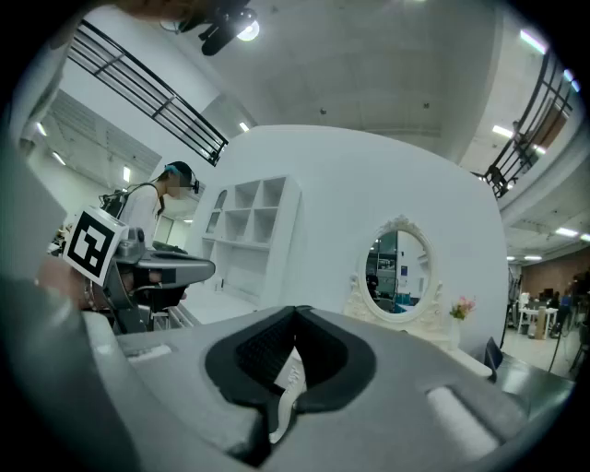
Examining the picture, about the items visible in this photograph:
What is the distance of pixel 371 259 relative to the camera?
3.013ft

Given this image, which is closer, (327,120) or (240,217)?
(240,217)

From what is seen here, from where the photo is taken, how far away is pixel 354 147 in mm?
1281

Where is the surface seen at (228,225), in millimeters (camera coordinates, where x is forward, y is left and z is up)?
(1381, 727, 106)

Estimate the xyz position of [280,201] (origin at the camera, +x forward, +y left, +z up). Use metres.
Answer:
(1.064, 0.126, 0.266)

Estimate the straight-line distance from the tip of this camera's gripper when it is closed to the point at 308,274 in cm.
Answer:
99.8

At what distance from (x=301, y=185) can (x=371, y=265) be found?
3.216ft

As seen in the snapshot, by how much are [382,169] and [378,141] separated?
1.371 ft

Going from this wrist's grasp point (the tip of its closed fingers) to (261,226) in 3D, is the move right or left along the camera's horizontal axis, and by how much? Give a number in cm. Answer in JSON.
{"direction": "left", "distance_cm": 31.5}

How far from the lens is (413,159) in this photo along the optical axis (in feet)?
3.238

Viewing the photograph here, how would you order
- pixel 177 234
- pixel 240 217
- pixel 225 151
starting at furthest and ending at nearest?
pixel 177 234 > pixel 225 151 > pixel 240 217

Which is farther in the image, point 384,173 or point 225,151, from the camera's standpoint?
point 225,151

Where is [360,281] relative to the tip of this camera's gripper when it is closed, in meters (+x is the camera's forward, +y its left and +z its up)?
(0.747, -0.433, -0.255)

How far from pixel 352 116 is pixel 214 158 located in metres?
4.101

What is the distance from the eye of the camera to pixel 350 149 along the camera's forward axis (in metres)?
1.291

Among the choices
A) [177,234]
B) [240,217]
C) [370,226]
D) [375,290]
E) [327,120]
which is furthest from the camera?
[327,120]

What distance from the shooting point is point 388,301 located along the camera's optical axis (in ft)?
2.573

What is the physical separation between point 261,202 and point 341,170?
83.0 cm

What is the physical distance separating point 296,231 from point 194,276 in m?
1.079

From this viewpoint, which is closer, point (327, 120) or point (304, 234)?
point (304, 234)

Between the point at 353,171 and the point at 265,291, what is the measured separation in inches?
50.25

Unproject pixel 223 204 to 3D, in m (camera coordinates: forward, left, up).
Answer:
(1.388, 0.795, 0.339)

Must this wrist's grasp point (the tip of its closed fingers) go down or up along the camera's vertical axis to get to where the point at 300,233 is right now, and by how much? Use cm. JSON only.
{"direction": "up", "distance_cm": 6.8}

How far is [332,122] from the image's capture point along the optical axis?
3.624 metres

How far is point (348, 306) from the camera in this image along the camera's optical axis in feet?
2.773

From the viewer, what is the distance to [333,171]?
4.209 ft

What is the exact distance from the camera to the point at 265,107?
11.098 ft
